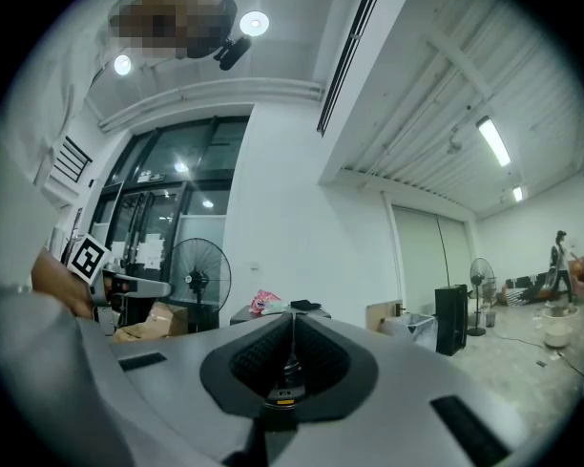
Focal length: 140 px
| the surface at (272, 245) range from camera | 164.1 centimetres |
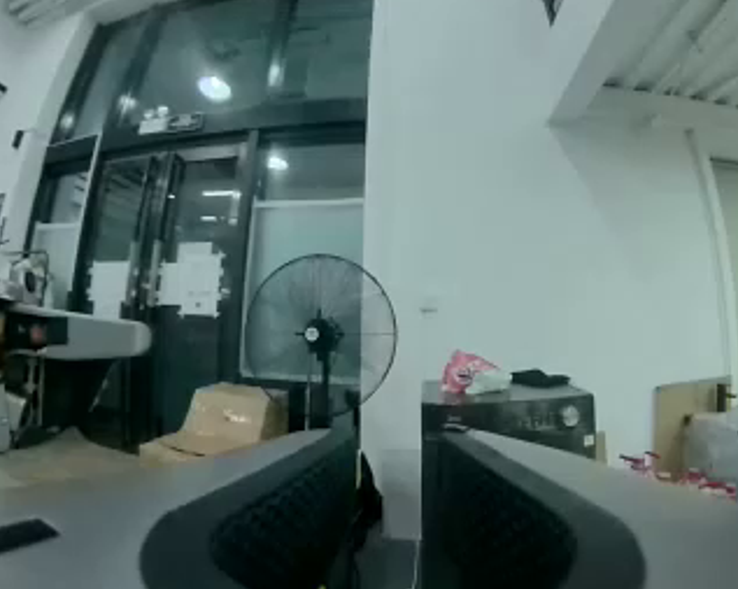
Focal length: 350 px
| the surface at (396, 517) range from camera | 176.1 centimetres |
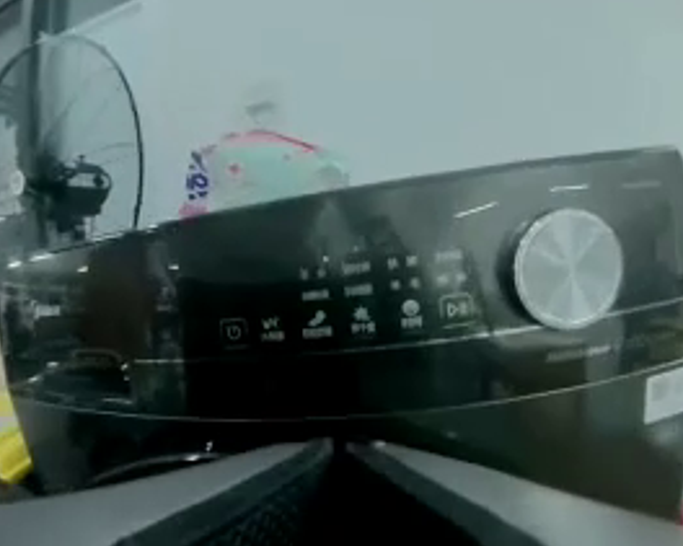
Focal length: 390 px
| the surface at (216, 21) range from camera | 100.3 centimetres |
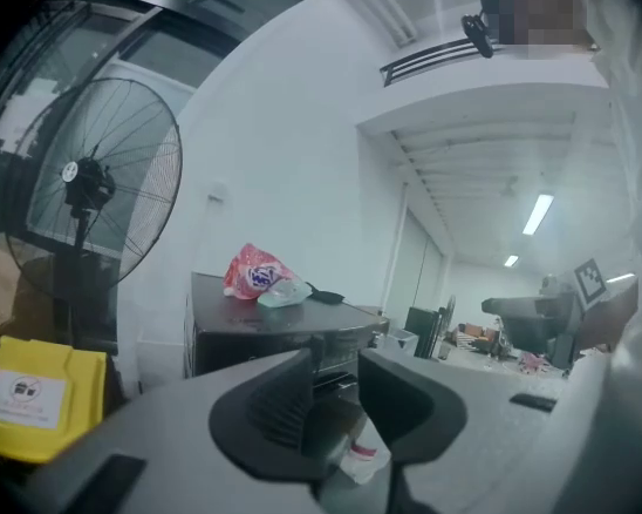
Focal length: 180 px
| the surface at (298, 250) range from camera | 123.4 centimetres |
